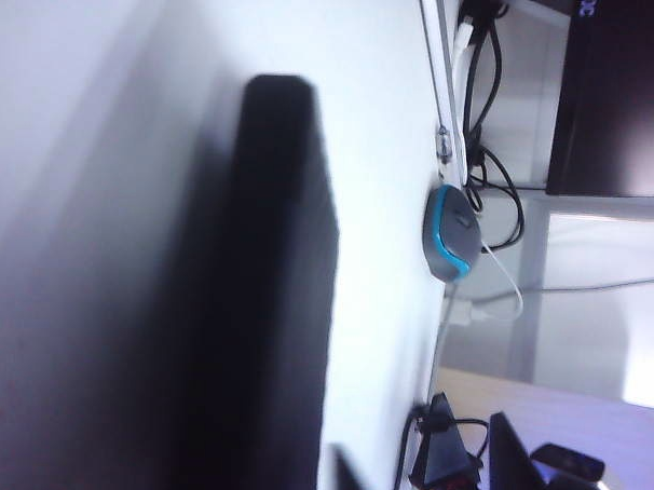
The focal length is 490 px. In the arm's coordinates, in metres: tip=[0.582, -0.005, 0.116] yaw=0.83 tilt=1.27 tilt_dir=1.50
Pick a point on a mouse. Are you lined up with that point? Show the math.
Mouse: pixel (451, 234)
Going straight down, the gripper lands at: (149, 440)
Gap right in the image ≈ 0.322 m
Gap up in the image ≈ 0.100 m
Image right, in the arm's axes = (cos(yaw), sin(yaw)) = (cos(0.83), sin(0.83)) = (0.675, 0.738)
Image up, in the arm's axes = (-sin(yaw), cos(yaw)) = (-0.738, 0.675)
Move = gap right × image right + gap up × image up = 0.322 × (0.675, 0.738) + 0.100 × (-0.738, 0.675) = (0.144, 0.305) m
Target = tip + move = (0.582, -0.005) + (0.144, 0.305) = (0.726, 0.300) m
Distance to move = √(0.144² + 0.305²) = 0.337 m
Lined up (within 0.02 m)? 0.337 ≥ 0.02, so no
